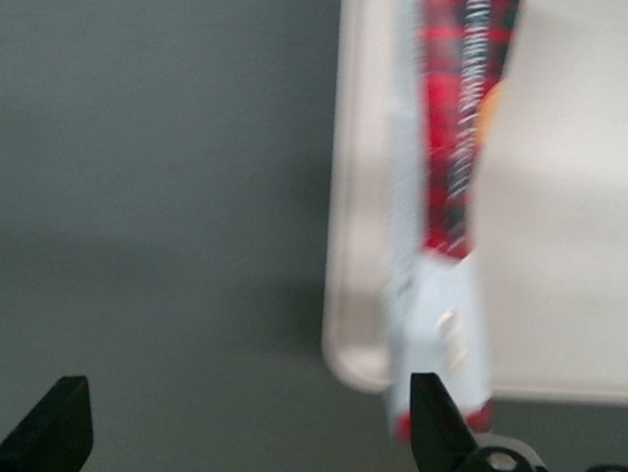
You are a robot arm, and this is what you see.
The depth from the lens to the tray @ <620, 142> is 316 mm.
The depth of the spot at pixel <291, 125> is 309 mm.
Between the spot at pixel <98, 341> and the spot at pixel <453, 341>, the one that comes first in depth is the spot at pixel <453, 341>.
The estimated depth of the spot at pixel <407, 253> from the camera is 237 mm.
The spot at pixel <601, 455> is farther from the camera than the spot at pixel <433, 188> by 157 mm.
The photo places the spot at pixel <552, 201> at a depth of 325 mm.
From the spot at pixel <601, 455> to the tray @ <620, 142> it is 206 mm.
